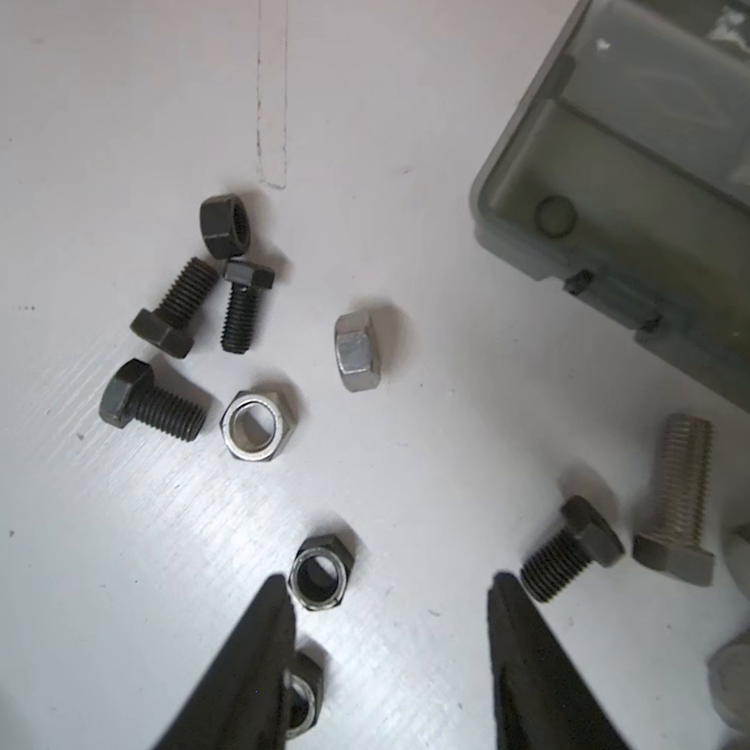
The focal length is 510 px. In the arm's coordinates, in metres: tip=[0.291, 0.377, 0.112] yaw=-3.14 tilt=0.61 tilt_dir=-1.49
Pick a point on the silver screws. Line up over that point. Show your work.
Silver screws: pixel (673, 491)
Where the gripper would land: (396, 501)
Offset right in the picture ≈ 0.096 m
Offset up in the picture ≈ 0.009 m
Picture right, in the arm's axes = (cos(yaw), sin(yaw)) = (cos(-3.14), sin(-3.14)) = (-1.000, -0.002)
Picture up, in the arm's axes = (-sin(yaw), cos(yaw)) = (0.002, -1.000)
Move = offset right · picture right + offset up · picture up = 0.096 · (-1.000, -0.002) + 0.009 · (0.002, -1.000) = (-0.096, -0.009) m
New position = tip + move = (0.291, 0.377) + (-0.096, -0.009) = (0.195, 0.368) m
Distance to move = √((-0.096)² + (-0.009)²) = 0.096 m
Lined up to begin with (within 0.02 m)? 0.096 ≥ 0.02, so no
